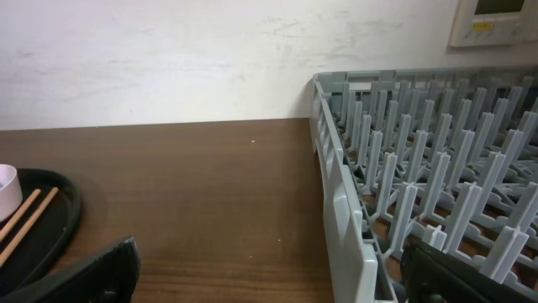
If I wanted my jaws lined up with the round black tray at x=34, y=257, how far would I slide sideways?
[A] left: 0.264 m
[B] right: 0.264 m
Answer: [A]
I need the approach-axis distance from the fingertips to the round black tray.
[A] 0.106 m
[B] 0.155 m
Answer: [B]
